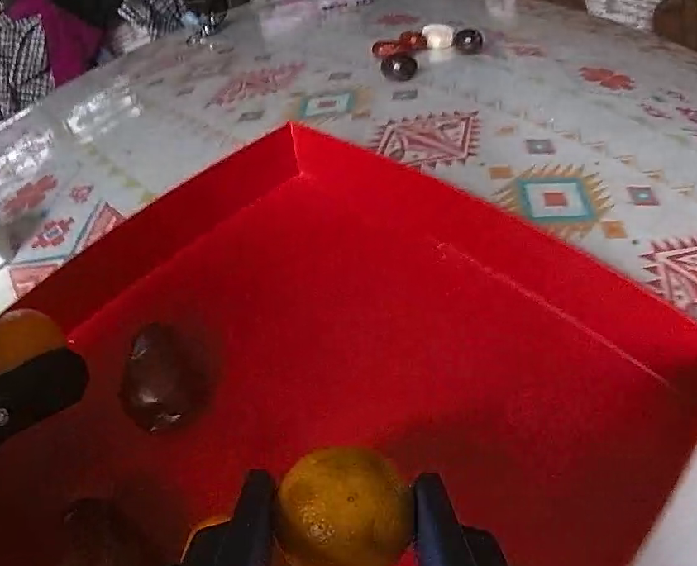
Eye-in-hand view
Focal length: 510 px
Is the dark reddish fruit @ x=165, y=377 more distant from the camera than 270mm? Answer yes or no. No.
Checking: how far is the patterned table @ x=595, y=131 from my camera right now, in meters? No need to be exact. ~0.31m.
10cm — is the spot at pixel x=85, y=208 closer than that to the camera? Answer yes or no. No.
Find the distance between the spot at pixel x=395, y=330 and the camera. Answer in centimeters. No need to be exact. ~20cm.
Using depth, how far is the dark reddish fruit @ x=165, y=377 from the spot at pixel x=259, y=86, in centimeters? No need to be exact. ~32cm.
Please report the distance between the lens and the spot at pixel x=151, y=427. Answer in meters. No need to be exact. ~0.16m.
